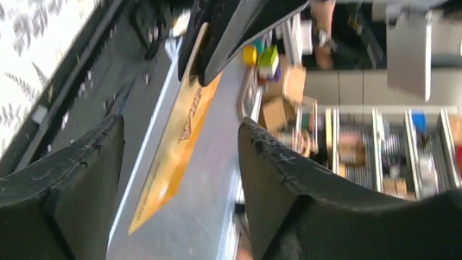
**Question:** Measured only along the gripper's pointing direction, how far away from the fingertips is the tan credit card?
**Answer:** Looks like 0.4 inches.

